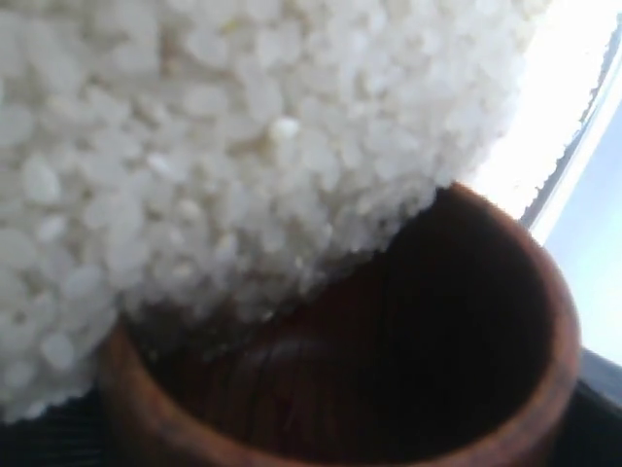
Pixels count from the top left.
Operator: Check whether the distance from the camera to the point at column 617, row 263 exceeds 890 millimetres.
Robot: no
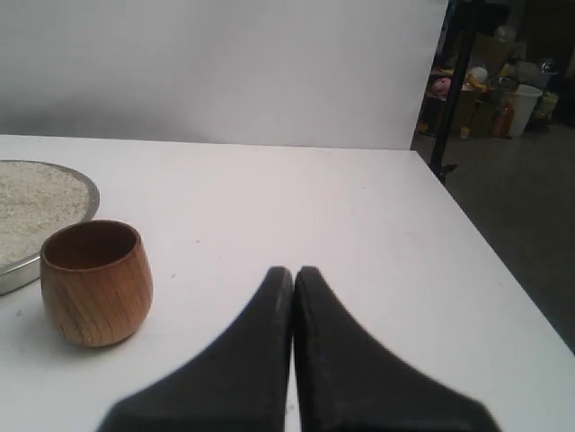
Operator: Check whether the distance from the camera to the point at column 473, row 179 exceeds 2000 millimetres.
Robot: yes
